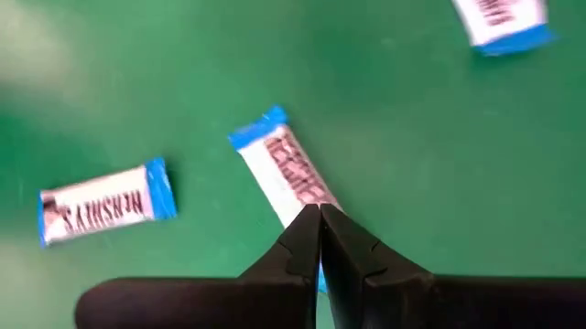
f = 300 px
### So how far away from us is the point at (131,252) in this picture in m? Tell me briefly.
The estimated depth of the point at (131,252) from the camera is 0.169 m.

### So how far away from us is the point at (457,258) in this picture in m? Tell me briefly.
The estimated depth of the point at (457,258) from the camera is 0.140 m.

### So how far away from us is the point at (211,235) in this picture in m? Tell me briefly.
The estimated depth of the point at (211,235) from the camera is 0.163 m.

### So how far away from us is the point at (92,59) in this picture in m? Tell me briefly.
The estimated depth of the point at (92,59) from the camera is 0.196 m.

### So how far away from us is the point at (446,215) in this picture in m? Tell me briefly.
The estimated depth of the point at (446,215) from the camera is 0.143 m.

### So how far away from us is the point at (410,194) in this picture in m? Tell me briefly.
The estimated depth of the point at (410,194) from the camera is 0.148 m.

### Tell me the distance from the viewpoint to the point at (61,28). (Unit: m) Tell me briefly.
Looking through the camera, the point at (61,28) is about 0.204 m away.

